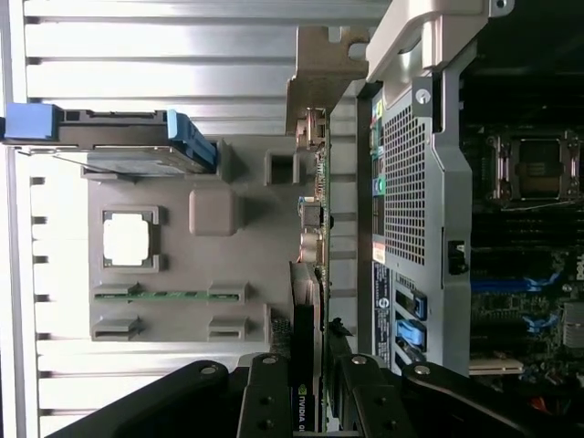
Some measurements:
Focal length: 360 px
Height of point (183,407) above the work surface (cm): 28.2
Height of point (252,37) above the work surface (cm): 0.0
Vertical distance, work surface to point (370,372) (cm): 27.0
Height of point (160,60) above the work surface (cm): 0.0
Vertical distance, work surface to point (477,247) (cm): 1.9
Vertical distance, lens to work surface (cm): 36.8
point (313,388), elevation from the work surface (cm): 24.0
